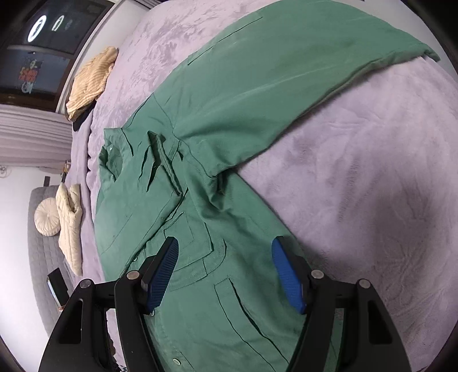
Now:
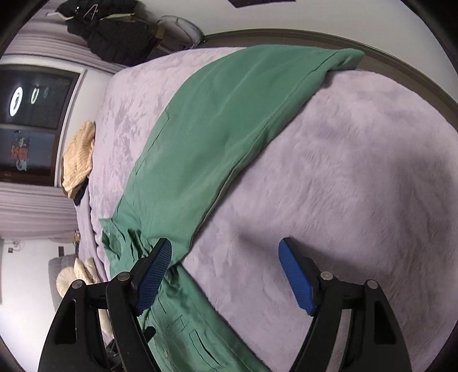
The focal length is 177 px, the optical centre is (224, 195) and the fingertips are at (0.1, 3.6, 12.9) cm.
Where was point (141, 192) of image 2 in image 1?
[187, 84]
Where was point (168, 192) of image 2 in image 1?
[245, 78]
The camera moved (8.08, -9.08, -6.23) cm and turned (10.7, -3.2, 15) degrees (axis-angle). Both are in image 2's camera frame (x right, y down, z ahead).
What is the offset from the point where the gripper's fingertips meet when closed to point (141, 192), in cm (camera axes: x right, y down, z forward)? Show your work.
In image 1: (187, 84)
Lens distortion: too large to triangulate
Depth by eye ≈ 29.2 cm
Right of the camera ≈ -14.9 cm
Down from the camera ≈ -0.5 cm
Offset = (right, down, depth) − fingertips = (-14.9, -0.5, 29.2) − (0.1, 3.6, 12.9) = (-15.0, -4.1, 16.3) cm
Between the fingers? no
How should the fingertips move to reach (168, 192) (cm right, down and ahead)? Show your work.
In image 1: (245, 78)
Lens distortion: too large to triangulate
Depth by eye ≈ 22.2 cm
Right of the camera ≈ -7.3 cm
Down from the camera ≈ -0.4 cm
Offset = (right, down, depth) − fingertips = (-7.3, -0.4, 22.2) − (0.1, 3.6, 12.9) = (-7.4, -4.0, 9.3) cm
Between the fingers? no
